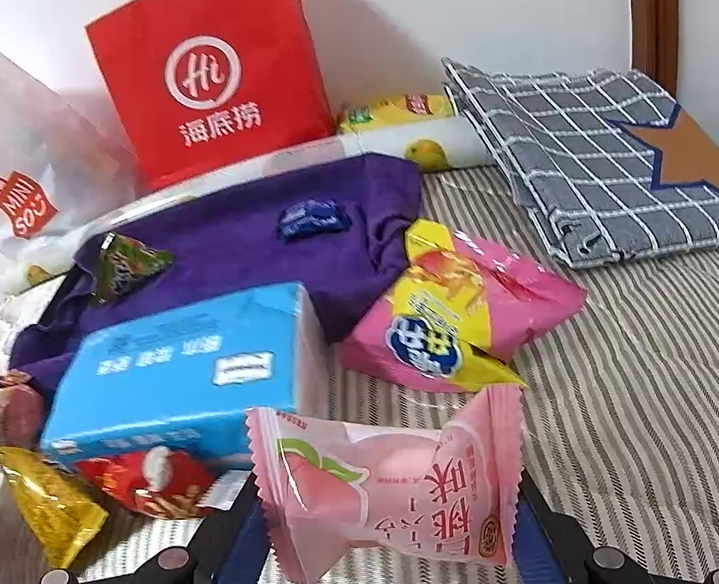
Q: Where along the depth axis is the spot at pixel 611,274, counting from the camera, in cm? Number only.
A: 26.6
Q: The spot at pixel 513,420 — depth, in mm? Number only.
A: 89
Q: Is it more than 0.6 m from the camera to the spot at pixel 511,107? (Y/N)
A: N
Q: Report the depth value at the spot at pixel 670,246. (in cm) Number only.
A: 25.8
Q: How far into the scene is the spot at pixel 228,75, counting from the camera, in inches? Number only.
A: 15.7
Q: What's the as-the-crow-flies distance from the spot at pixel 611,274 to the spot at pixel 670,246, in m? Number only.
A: 0.058
